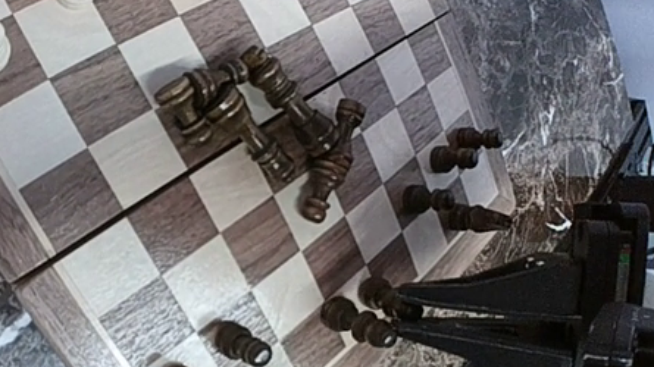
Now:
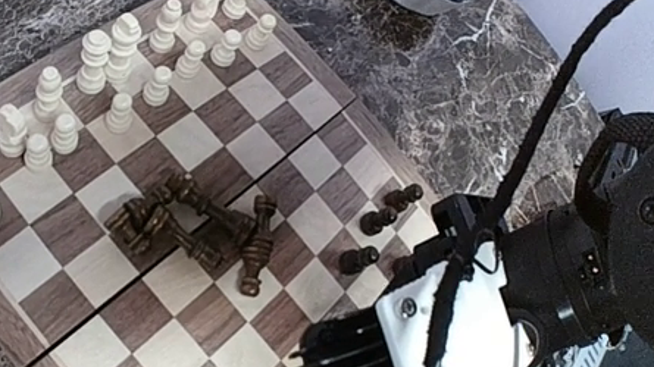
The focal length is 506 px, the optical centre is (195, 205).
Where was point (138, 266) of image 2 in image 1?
[187, 159]
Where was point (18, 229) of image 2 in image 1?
[32, 84]
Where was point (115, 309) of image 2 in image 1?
[149, 212]
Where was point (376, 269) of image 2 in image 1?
[435, 213]
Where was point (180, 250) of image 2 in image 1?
[240, 147]
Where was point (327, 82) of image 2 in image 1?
out of view
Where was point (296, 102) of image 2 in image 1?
out of view
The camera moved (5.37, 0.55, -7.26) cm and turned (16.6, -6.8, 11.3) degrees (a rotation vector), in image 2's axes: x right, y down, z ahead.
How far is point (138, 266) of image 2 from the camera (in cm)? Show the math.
Same point in image 1: (187, 159)
Lens distortion: small
Without the rotation = (187, 159) rotated by (-16.6, 6.8, -11.3) degrees = (253, 303)
Shift in x = 253 - 138 = 115 px
Pixels from centre = 253 - 195 = 58 px
Depth = (focal length × move right - pixels from centre × move ahead) / shift = (506 × 5.37 - 58 × (-7.26)) / 115 = (2717.22 - (-421.08)) / 115 = 3138.3 / 115 = 27.3 cm
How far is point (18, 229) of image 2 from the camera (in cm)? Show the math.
Same point in image 1: (32, 84)
Lens distortion: too large to triangulate
Depth ≈ 26.1 cm
